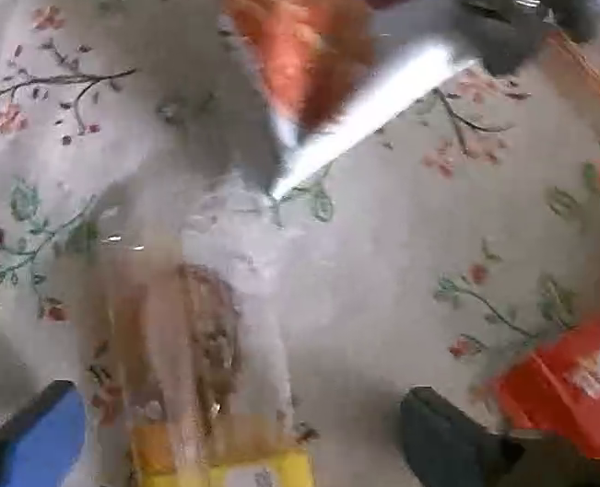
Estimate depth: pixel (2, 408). about 15.3 cm
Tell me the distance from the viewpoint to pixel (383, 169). about 17.8 cm
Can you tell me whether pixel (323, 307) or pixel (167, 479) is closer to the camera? pixel (167, 479)
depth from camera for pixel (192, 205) about 17.2 cm
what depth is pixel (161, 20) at about 19.0 cm
